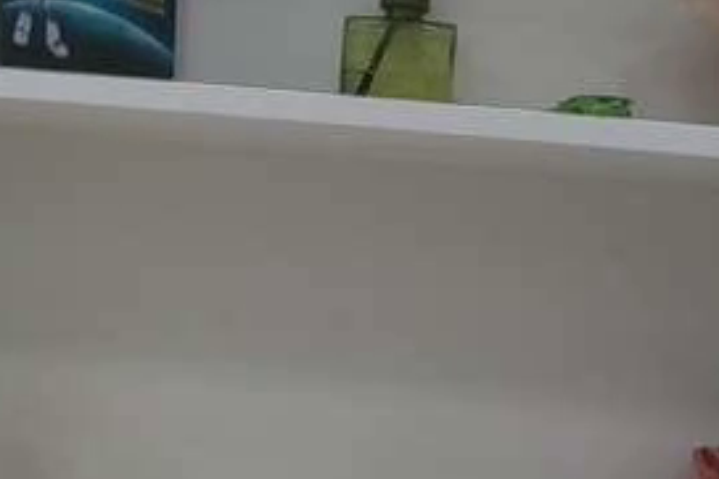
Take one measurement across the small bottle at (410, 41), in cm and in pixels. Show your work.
True size ≈ 8.6 cm
Edge pixels: (346, 36), (456, 45)
Size in pixels = √((456 - 346)² + (45 - 36)²) = 110 px
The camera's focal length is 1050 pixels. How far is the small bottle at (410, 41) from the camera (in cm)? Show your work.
Depth = focal length × true size / size in pixels = 1050 × 8.6 / 110 = 82.1 cm
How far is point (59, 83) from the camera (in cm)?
60.9
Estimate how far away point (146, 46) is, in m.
0.809
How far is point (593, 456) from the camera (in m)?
0.861
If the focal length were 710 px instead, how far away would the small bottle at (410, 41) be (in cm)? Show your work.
Depth = focal length × true size / size in pixels = 710 × 8.6 / 110 = 55.5 cm
